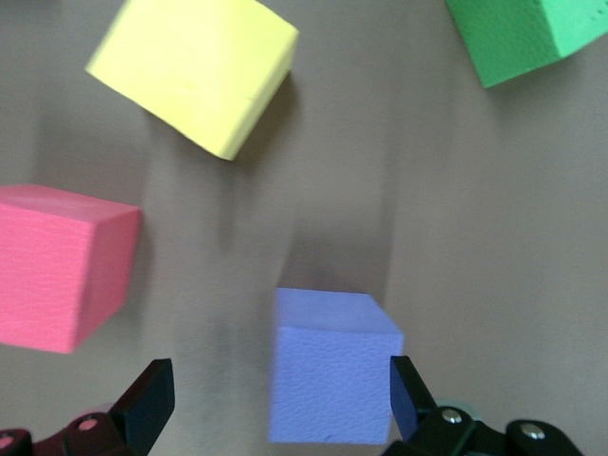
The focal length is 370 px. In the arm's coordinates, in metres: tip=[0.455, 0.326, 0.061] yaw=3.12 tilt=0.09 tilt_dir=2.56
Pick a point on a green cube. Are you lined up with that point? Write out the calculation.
Green cube: pixel (532, 33)
Where the gripper would land: (281, 356)
Offset right in the image: about 0.120 m
Offset up in the image: about 0.148 m
Image right, in the arm's axes = (cos(yaw), sin(yaw)) = (cos(3.12), sin(3.12)) = (-1.000, 0.022)
Image up, in the arm's axes = (-sin(yaw), cos(yaw)) = (-0.022, -1.000)
Move = offset right * image right + offset up * image up = 0.120 * (-1.000, 0.022) + 0.148 * (-0.022, -1.000) = (-0.123, -0.145) m
Goal = tip + move = (0.455, 0.326) + (-0.123, -0.145) = (0.332, 0.181) m
Length of the move = sqrt((-0.123)^2 + (-0.145)^2) = 0.190 m
Lined up (within 0.02 m)? 0.190 >= 0.02, so no
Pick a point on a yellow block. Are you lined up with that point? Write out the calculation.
Yellow block: pixel (195, 72)
Where the gripper would land: (281, 356)
Offset right in the image: about -0.033 m
Offset up in the image: about 0.124 m
Image right, in the arm's axes = (cos(yaw), sin(yaw)) = (cos(3.12), sin(3.12)) = (-1.000, 0.022)
Image up, in the arm's axes = (-sin(yaw), cos(yaw)) = (-0.022, -1.000)
Move = offset right * image right + offset up * image up = -0.033 * (-1.000, 0.022) + 0.124 * (-0.022, -1.000) = (0.030, -0.125) m
Goal = tip + move = (0.455, 0.326) + (0.030, -0.125) = (0.485, 0.201) m
Length of the move = sqrt(0.030^2 + (-0.125)^2) = 0.129 m
Lined up (within 0.02 m)? 0.129 >= 0.02, so no
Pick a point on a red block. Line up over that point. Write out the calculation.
Red block: pixel (62, 265)
Where the gripper would land: (281, 356)
Offset right in the image: about -0.092 m
Offset up in the image: about 0.047 m
Image right, in the arm's axes = (cos(yaw), sin(yaw)) = (cos(3.12), sin(3.12)) = (-1.000, 0.022)
Image up, in the arm's axes = (-sin(yaw), cos(yaw)) = (-0.022, -1.000)
Move = offset right * image right + offset up * image up = -0.092 * (-1.000, 0.022) + 0.047 * (-0.022, -1.000) = (0.091, -0.049) m
Goal = tip + move = (0.455, 0.326) + (0.091, -0.049) = (0.546, 0.277) m
Length of the move = sqrt(0.091^2 + (-0.049)^2) = 0.103 m
Lined up already (within 0.02 m)? 0.103 >= 0.02, so no
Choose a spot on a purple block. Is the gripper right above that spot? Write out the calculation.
Purple block: pixel (332, 366)
Where the gripper would land: (281, 356)
Offset right in the image: about 0.024 m
Offset up in the image: about -0.005 m
Image right, in the arm's axes = (cos(yaw), sin(yaw)) = (cos(3.12), sin(3.12)) = (-1.000, 0.022)
Image up, in the arm's axes = (-sin(yaw), cos(yaw)) = (-0.022, -1.000)
Move = offset right * image right + offset up * image up = 0.024 * (-1.000, 0.022) + (-0.005) * (-0.022, -1.000) = (-0.024, 0.006) m
Goal = tip + move = (0.455, 0.326) + (-0.024, 0.006) = (0.431, 0.332) m
Length of the move = sqrt((-0.024)^2 + 0.006^2) = 0.025 m
Lined up (within 0.02 m)? 0.025 >= 0.02, so no
